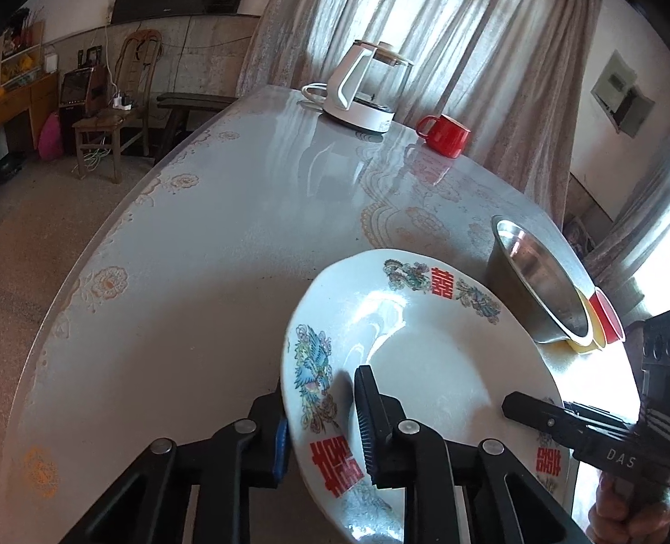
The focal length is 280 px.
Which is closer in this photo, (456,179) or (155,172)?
(155,172)

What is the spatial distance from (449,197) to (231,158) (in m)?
0.307

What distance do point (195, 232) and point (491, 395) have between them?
23.5cm

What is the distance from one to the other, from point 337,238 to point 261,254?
0.066 m

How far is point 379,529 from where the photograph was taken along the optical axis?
0.070 meters

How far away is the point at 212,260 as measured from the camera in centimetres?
16.8

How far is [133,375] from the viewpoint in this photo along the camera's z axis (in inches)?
4.11

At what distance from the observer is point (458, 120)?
58.54 inches

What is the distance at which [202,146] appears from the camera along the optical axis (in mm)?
264

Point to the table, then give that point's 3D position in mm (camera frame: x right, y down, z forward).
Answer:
(219,235), at (-81, -27, 184)

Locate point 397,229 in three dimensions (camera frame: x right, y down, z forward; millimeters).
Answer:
(61, -42, 267)

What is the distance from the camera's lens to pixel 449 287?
18.5 cm

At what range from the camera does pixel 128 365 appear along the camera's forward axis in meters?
0.107

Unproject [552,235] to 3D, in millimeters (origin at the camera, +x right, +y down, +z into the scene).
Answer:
(583, -115, 584)

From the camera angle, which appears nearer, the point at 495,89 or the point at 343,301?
the point at 343,301

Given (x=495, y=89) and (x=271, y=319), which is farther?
(x=495, y=89)

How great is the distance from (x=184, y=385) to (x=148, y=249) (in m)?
0.096

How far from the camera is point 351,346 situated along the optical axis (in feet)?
0.452
